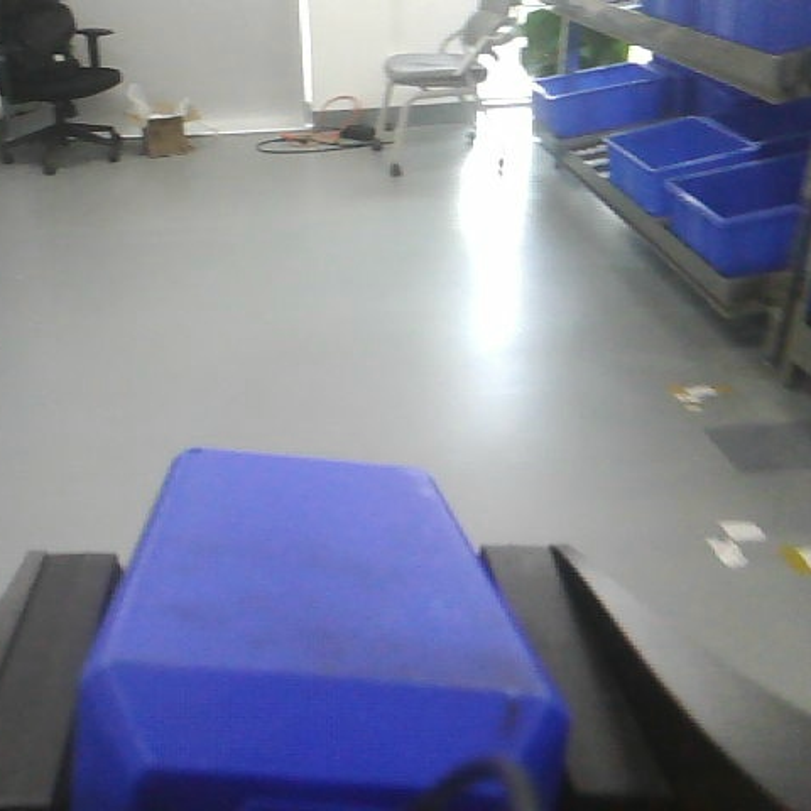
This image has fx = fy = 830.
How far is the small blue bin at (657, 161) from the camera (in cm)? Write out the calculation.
Physical size ~ 37.2 cm
Opposite edges: (618, 188), (715, 123)
Size in pixels = sqrt((715 - 618)**2 + (188 - 123)**2) = 117 px
Distance = focal length * physical size / size in pixels = 830 * 37.2 / 117 = 263.9 cm
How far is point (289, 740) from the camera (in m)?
0.071
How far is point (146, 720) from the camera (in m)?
0.072
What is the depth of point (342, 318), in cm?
257.0
